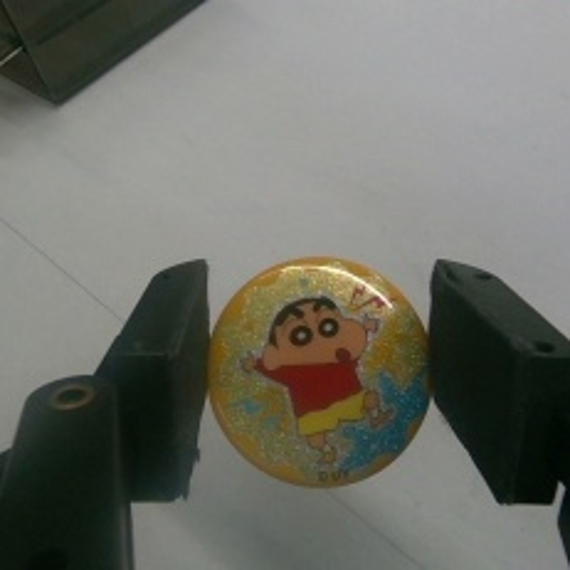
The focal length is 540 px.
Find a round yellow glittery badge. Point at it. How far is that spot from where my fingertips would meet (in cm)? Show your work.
Where the fingertips would meet: at (315, 304), depth ≈ 11.2 cm
Round yellow glittery badge: at (319, 391), depth ≈ 8.8 cm
Forward = object depth − fingertip depth = 8.8 − 11.2 = -2.4 cm
Right of the fingertips ≈ -0.1 cm
Down from the fingertips ≈ 1.3 cm
Straight-line distance = √(forward² + right² + down²) = √((-2.4)² + (-0.1)² + 1.3²) = 2.7 cm
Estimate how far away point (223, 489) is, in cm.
17.1
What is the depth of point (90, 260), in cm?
22.9
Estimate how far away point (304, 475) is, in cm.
8.7
